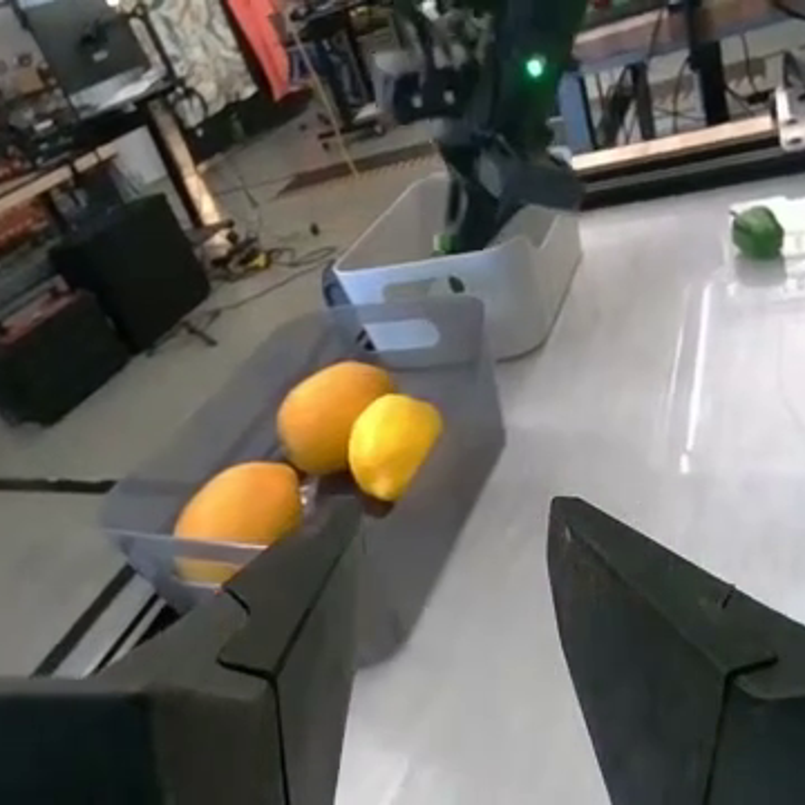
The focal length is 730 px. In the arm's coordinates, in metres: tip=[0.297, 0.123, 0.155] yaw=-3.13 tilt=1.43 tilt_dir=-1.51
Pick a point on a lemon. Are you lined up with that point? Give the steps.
Lemon: at (394, 443)
Going straight down, the gripper lands: below the image
Gap right in the image: about -0.053 m
Gap up in the image: about 0.226 m
Image right, in the arm's axes = (cos(yaw), sin(yaw)) = (cos(-3.13), sin(-3.13)) = (-1.000, -0.012)
Image up, in the arm's axes = (-sin(yaw), cos(yaw)) = (0.012, -1.000)
Move = gap right * image right + gap up * image up = -0.053 * (-1.000, -0.012) + 0.226 * (0.012, -1.000) = (0.056, -0.225) m
Goal = tip + move = (0.297, 0.123) + (0.056, -0.225) = (0.353, -0.102) m
Distance to move = sqrt(0.056^2 + (-0.225)^2) = 0.232 m
Lined up (within 0.02 m)? 0.232 >= 0.02, so no
